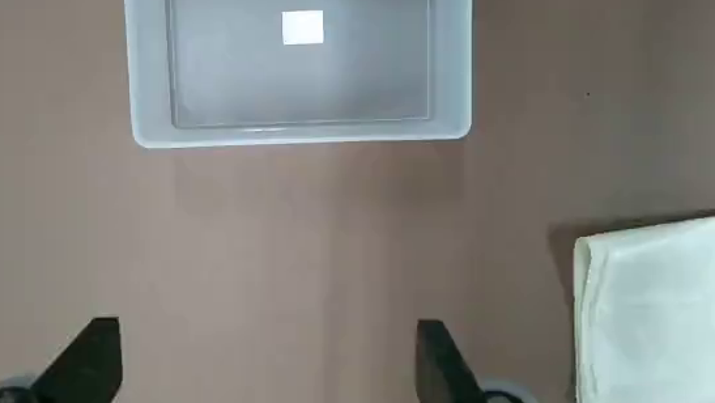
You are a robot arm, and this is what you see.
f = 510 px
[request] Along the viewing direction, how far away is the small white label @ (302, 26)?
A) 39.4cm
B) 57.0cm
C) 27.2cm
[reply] B
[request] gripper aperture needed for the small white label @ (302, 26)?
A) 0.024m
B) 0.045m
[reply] B
